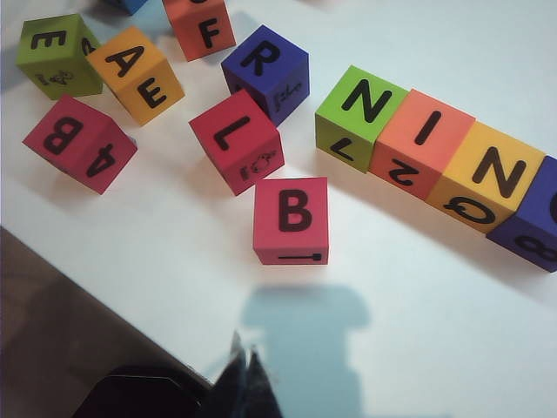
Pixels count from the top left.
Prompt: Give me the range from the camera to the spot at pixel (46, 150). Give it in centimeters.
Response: 30.3 cm

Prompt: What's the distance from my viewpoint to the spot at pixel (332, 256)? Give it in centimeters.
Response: 30.5 cm

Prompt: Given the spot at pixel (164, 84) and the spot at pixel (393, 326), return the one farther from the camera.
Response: The spot at pixel (164, 84)

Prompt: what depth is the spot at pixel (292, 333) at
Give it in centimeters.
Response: 28.8 cm

